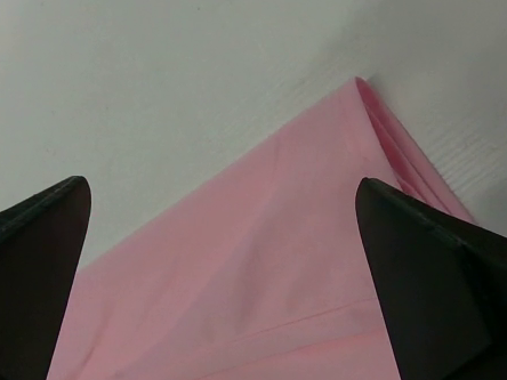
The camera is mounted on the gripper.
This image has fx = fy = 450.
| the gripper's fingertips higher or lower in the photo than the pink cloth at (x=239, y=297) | Higher |
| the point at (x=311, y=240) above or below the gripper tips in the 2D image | Below |
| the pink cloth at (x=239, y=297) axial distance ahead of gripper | 0.9 in |
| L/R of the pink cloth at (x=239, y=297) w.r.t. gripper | Right |
